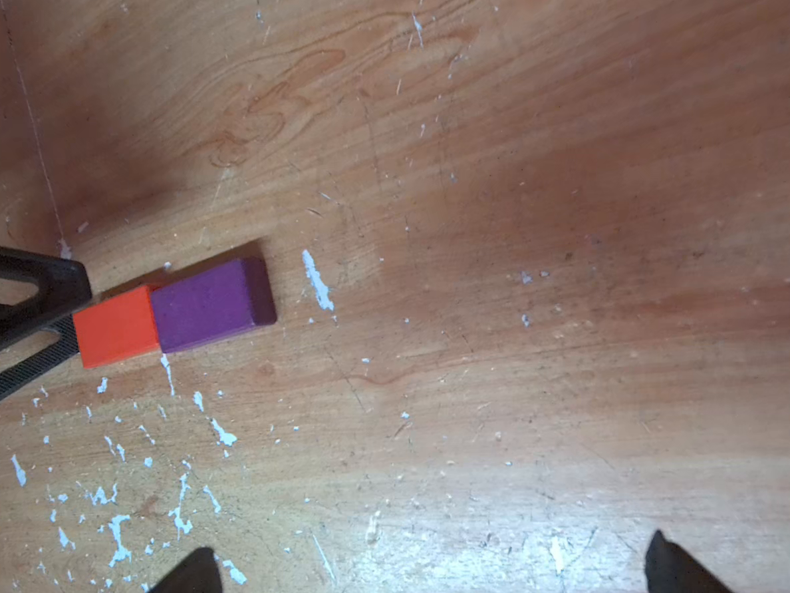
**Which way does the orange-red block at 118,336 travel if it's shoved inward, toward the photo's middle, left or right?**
right

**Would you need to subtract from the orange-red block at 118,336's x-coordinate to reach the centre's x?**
no

